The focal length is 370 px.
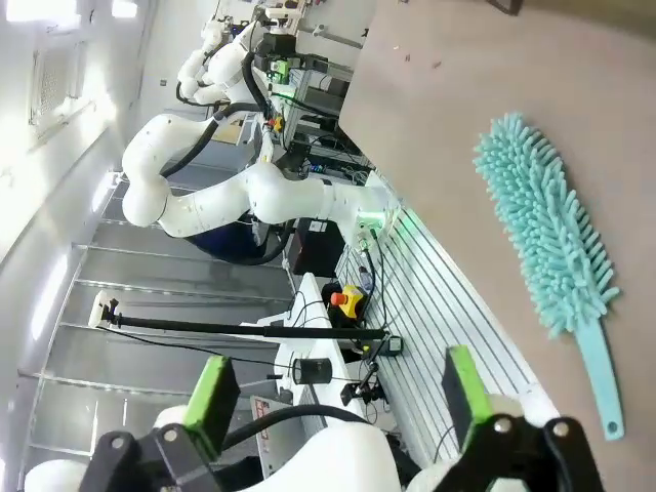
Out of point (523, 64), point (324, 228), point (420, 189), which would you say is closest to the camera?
point (523, 64)

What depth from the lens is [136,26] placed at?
4313 mm

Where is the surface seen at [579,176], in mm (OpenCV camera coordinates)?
(302, -93, 369)

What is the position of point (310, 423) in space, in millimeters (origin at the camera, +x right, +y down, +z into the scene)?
(-60, 556, 1133)

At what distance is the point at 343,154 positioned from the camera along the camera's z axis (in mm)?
2655

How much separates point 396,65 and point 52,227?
3713mm

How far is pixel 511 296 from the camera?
18.14 inches

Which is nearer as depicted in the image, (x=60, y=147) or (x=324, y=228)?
(x=324, y=228)

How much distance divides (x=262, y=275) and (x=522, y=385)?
4.107 meters

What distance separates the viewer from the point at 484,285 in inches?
20.17

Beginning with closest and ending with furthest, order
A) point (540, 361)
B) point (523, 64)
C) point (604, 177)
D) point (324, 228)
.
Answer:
point (604, 177) < point (540, 361) < point (523, 64) < point (324, 228)

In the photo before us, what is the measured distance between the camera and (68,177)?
329.7 centimetres

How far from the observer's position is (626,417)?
0.893 ft

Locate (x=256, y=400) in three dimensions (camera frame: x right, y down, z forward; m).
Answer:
(-0.233, 0.476, 1.133)

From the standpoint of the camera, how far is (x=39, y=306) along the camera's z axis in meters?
2.779

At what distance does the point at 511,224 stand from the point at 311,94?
231.2 centimetres

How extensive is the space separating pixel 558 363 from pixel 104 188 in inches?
236.04

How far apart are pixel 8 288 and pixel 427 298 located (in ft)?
10.101

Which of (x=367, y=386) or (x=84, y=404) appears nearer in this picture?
(x=367, y=386)

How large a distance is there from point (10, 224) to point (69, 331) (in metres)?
1.414

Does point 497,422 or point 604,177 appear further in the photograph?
point 604,177

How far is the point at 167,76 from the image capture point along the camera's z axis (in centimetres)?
556.4

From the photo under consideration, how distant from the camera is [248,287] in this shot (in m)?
4.349
